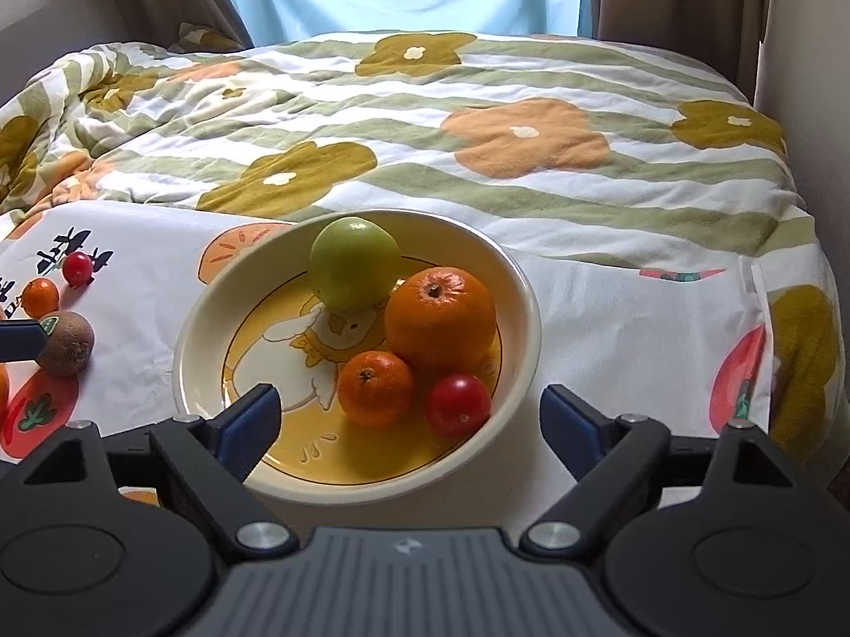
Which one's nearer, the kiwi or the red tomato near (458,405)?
the red tomato
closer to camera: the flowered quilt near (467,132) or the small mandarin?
the small mandarin
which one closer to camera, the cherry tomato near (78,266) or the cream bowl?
the cream bowl
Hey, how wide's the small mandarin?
3.8 cm
